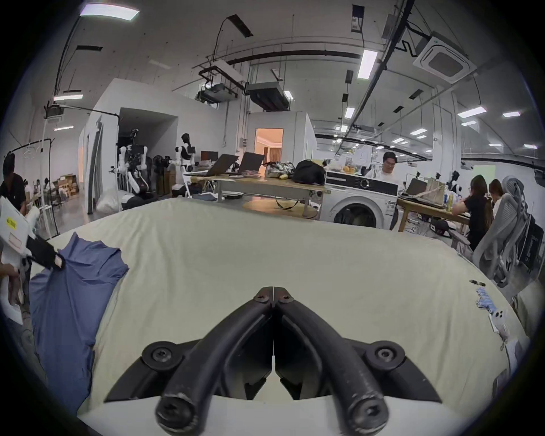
Compute the depth of the spot at x=202, y=281 in camera coordinates. Tell me briefly.
Maybe 32.8 centimetres.
Check the photo: how much farther is the spot at x=366, y=258 than the spot at x=394, y=280? Tell me briefly.
12.3 centimetres, approximately.
What's the range from the camera to the spot at x=240, y=244? Tell me briefly.
Depth: 52.4 centimetres.
Tell me how far into the scene the spot at x=221, y=79 sits, measured from the camera. Answer in a sentence.
It's roughly 374.5 centimetres from the lens.
how much behind the spot at x=221, y=170 is the spot at x=232, y=94
Answer in a sentence.
The spot at x=232, y=94 is farther by 325.3 centimetres.
how far is it the spot at x=366, y=258 to the spot at x=232, y=94
Tell me briefly.
About 627.3 centimetres apart.
